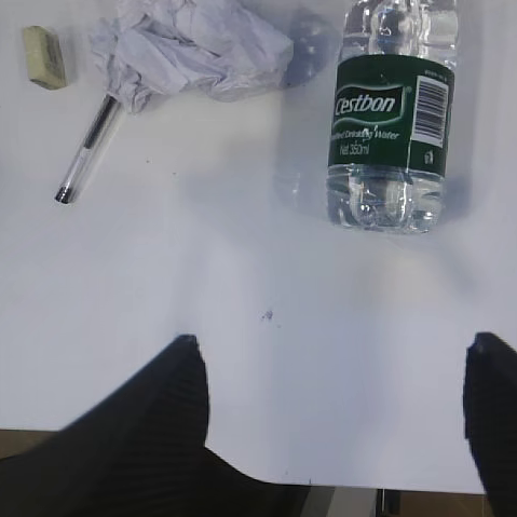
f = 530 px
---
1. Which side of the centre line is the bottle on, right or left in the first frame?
Right.
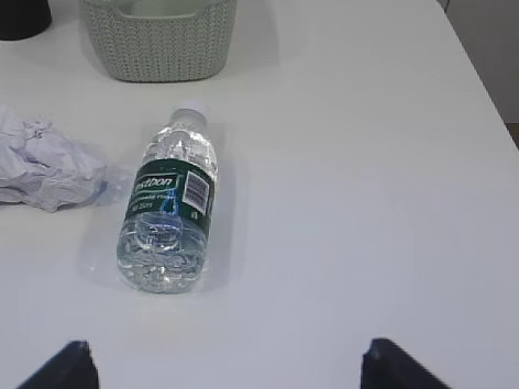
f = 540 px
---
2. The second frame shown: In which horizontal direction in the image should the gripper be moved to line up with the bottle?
Left.
